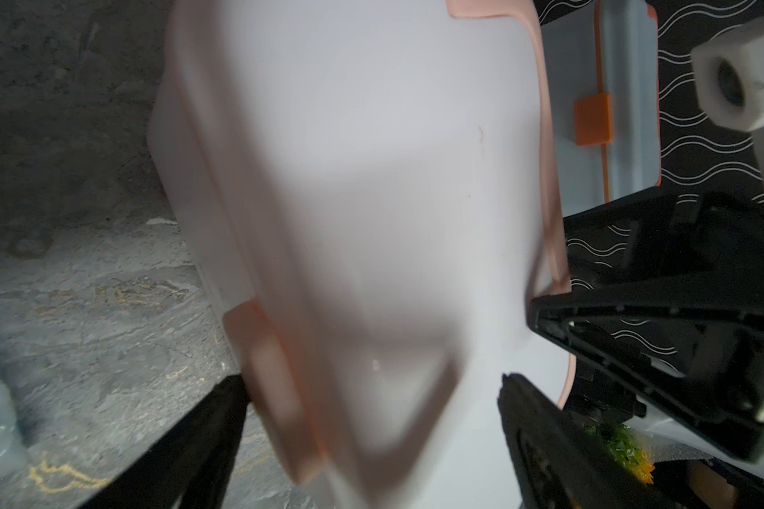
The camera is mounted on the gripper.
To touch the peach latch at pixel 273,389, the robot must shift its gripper 3 cm to the left, 1 cm up and 0 cm back.
